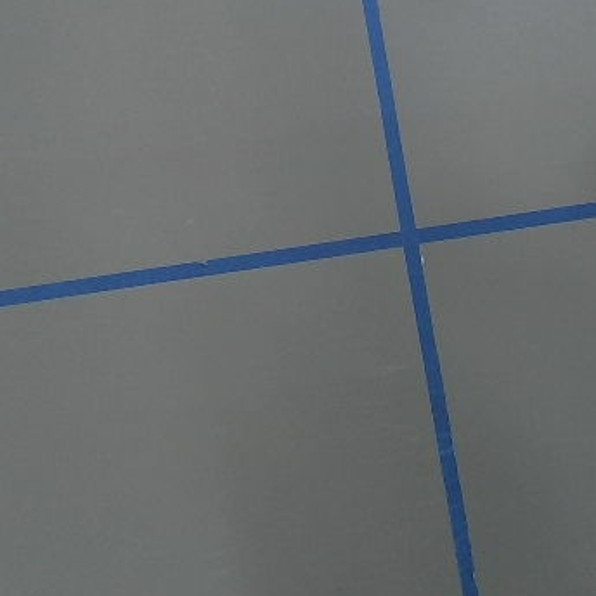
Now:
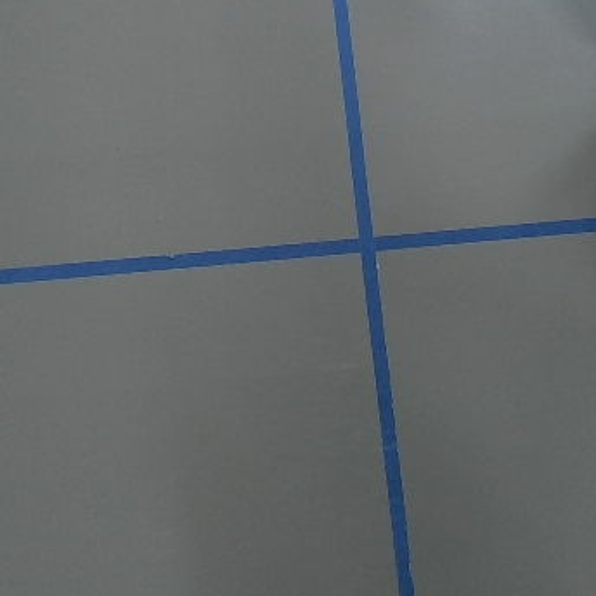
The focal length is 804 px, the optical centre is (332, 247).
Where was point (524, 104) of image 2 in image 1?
[569, 76]
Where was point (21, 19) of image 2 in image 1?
[28, 19]
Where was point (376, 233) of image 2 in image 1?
[419, 224]
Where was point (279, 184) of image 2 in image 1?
[313, 178]
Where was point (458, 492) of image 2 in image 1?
[521, 495]
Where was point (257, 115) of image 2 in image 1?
[284, 105]
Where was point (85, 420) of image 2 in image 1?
[125, 440]
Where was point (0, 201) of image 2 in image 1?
[20, 215]
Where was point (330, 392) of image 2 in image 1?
[379, 397]
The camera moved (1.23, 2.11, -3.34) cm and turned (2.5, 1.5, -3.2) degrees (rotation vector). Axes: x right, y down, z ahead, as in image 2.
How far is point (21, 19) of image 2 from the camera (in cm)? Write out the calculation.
In image 1: (28, 19)
Lens distortion: small
Corrected for the turn = (28, 19) rotated by (-2.5, -1.5, 3.2) degrees = (20, 37)
Parallax in y = 37 - 19 = 18 px
Pixels from centre = 37 - 247 = -210 px
Depth = (focal length * move down - pixels from centre * move ahead) / parallax = (804 * 2.11 - (-210) * (-3.34)) / 18 = (1696.44 - 701.4) / 18 = 995.04 / 18 = 55.3 cm
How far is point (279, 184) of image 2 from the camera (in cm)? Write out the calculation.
In image 1: (313, 178)
Lens distortion: small
Corrected for the turn = (313, 178) rotated by (-2.5, -1.5, 3.2) degrees = (295, 212)
Parallax in y = 212 - 184 = 28 px
Pixels from centre = 212 - 247 = -35 px
Depth = (focal length * move down - pixels from centre * move ahead) / parallax = (804 * 2.11 - (-35) * (-3.34)) / 28 = (1696.44 - 116.9) / 28 = 1579.54 / 28 = 56.4 cm
